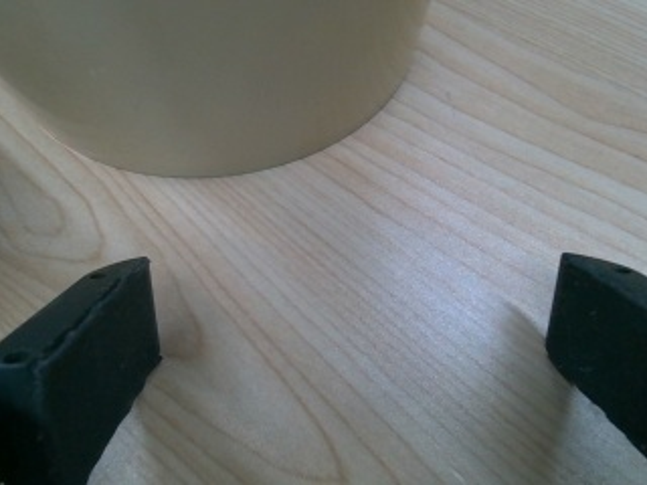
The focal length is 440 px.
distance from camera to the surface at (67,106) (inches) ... 4
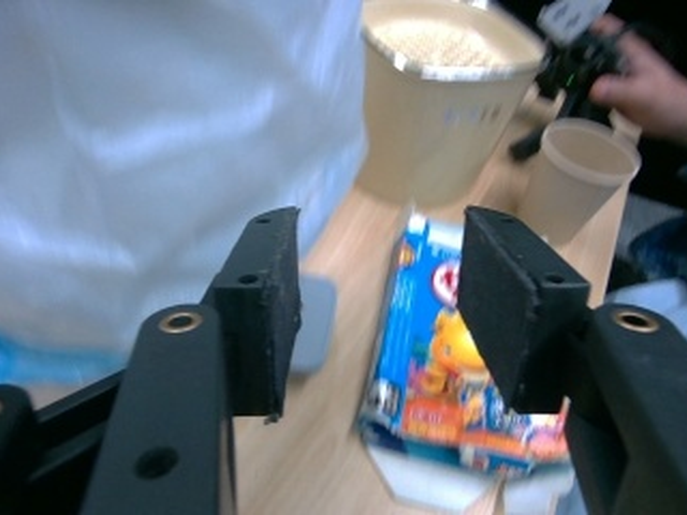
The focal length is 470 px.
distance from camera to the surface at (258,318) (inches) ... 3
